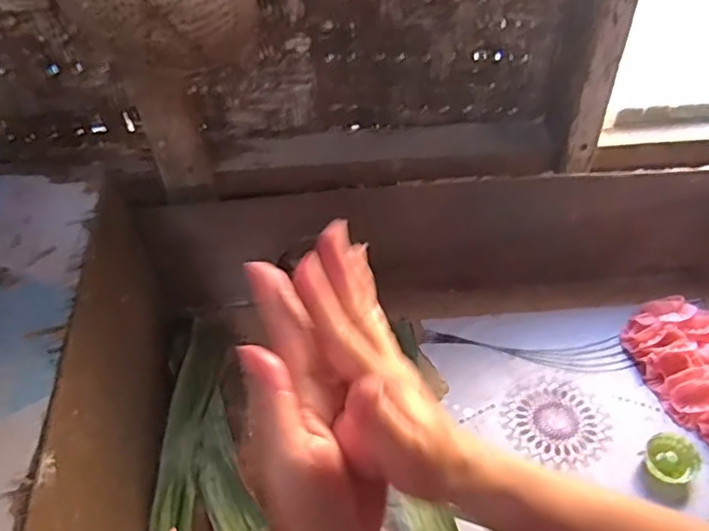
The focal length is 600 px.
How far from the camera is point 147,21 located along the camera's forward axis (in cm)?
56.6

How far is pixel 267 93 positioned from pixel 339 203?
18.9 cm

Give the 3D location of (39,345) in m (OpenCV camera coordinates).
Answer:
(-0.269, 0.072, 0.517)

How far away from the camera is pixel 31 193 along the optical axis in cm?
64.2

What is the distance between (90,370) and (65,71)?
1.568 feet

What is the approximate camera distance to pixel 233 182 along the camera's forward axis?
0.78m

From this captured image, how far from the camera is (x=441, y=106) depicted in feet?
2.90

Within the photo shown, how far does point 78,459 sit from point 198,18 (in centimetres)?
40.1

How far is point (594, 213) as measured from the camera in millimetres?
838

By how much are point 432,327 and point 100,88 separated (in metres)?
0.55

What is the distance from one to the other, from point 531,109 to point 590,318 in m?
0.30

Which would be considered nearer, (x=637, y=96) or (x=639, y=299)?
(x=639, y=299)

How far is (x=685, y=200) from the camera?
0.82 metres

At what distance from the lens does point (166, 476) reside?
67.0 cm

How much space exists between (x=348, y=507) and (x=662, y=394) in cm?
59.0

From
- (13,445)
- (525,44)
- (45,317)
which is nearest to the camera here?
(13,445)

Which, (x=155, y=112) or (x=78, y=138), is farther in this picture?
(x=78, y=138)

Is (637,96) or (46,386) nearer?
(46,386)

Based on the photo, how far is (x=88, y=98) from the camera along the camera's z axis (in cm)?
86.1

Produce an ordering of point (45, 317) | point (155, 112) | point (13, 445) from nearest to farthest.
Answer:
point (13, 445) → point (45, 317) → point (155, 112)

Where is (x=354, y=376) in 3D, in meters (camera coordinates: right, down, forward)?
(0.001, 0.061, 0.314)

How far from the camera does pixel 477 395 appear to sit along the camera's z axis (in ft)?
2.42

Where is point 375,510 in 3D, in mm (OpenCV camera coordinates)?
(11, 127, 292)
